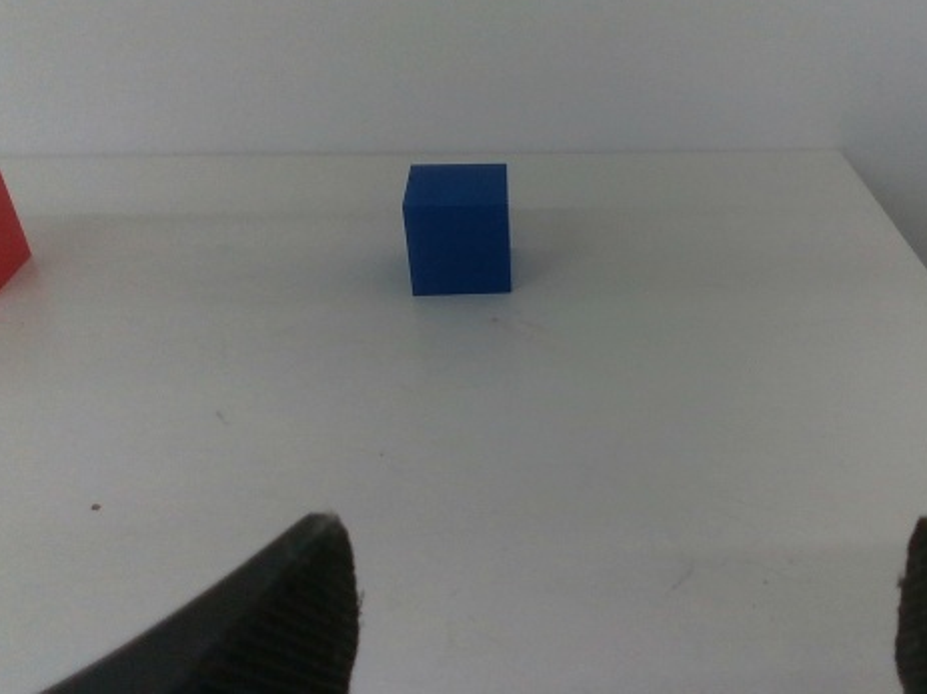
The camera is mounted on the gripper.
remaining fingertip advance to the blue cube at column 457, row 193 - 34.9 cm
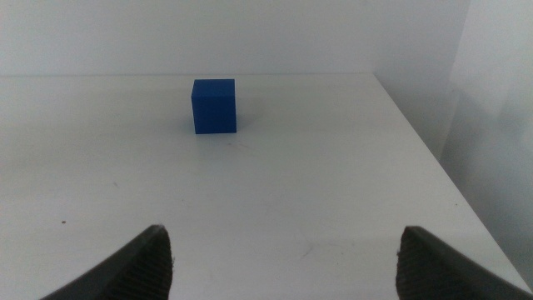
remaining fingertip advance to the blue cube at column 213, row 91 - 34.9 cm
